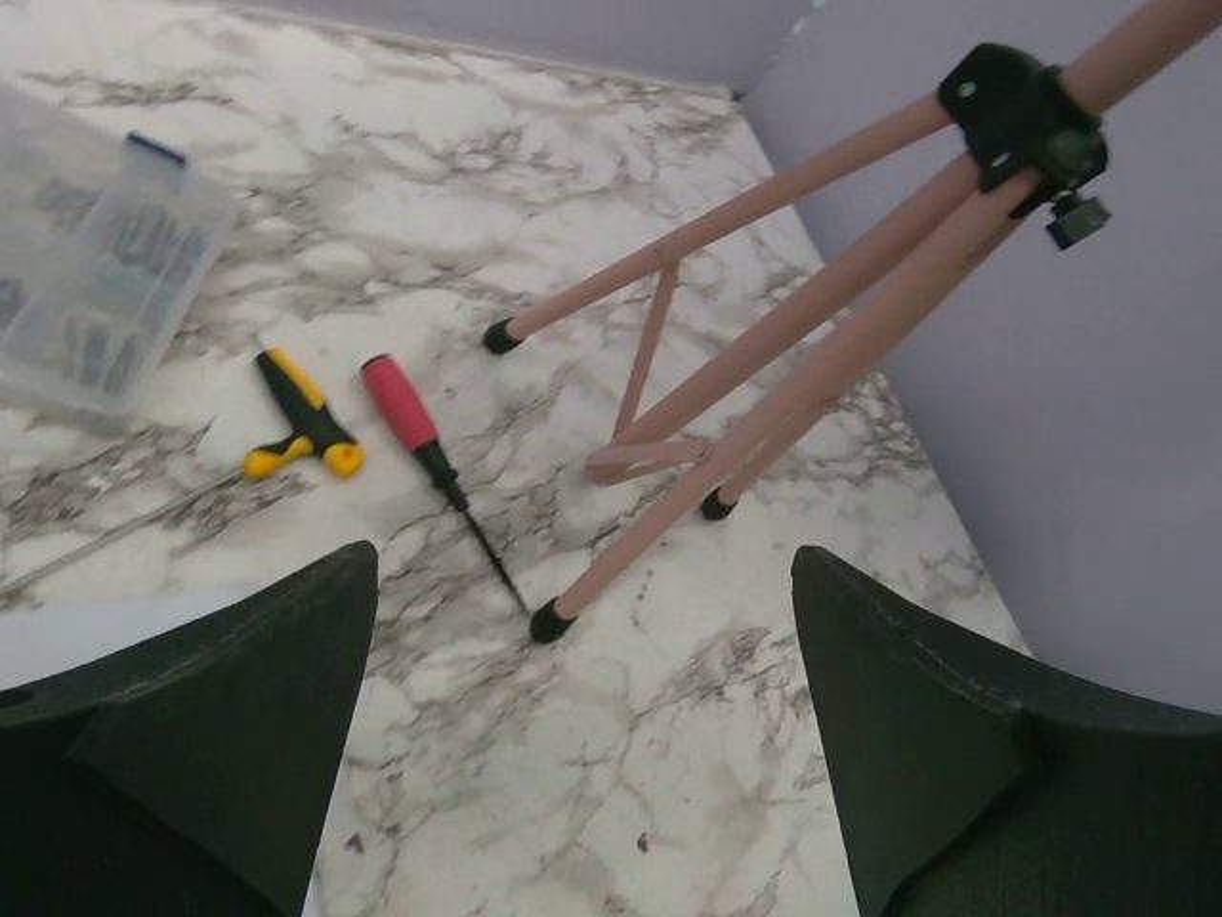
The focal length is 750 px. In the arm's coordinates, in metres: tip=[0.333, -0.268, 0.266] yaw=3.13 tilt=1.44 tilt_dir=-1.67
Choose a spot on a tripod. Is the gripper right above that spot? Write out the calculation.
Tripod: pixel (1024, 115)
Spot straight below the gripper: (303, 754)
Error right in the image ≈ 0.121 m
Error up in the image ≈ 0.158 m
Image right, in the arm's axes = (cos(yaw), sin(yaw)) = (cos(3.13), sin(3.13)) = (-1.000, 0.012)
Image up, in the arm's axes = (-sin(yaw), cos(yaw)) = (-0.012, -1.000)
Move = error right · image right + error up · image up = 0.121 · (-1.000, 0.012) + 0.158 · (-0.012, -1.000) = (-0.123, -0.157) m
New position = tip + move = (0.333, -0.268) + (-0.123, -0.157) = (0.210, -0.425) m
Length of the move = √((-0.123)² + (-0.157)²) = 0.199 m
Lined up (within 0.02 m)? 0.199 ≥ 0.02, so no
